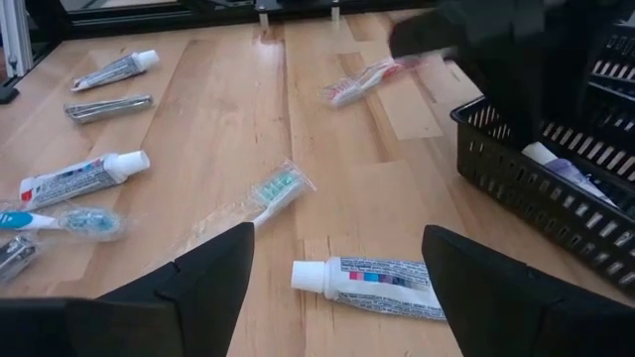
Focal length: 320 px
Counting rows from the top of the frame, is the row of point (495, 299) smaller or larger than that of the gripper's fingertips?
larger
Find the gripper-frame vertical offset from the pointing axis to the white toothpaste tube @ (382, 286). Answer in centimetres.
down: 5.8 cm
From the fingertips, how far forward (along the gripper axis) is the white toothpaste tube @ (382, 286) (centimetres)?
around 4.7 cm
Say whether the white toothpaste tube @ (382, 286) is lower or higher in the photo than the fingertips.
lower
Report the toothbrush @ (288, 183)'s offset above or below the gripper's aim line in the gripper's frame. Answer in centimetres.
down: 2.8 cm
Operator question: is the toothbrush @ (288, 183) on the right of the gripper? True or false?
false
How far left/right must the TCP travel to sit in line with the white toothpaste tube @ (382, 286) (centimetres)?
right: 2.6 cm
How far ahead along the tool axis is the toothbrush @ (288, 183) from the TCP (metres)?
around 0.120 m
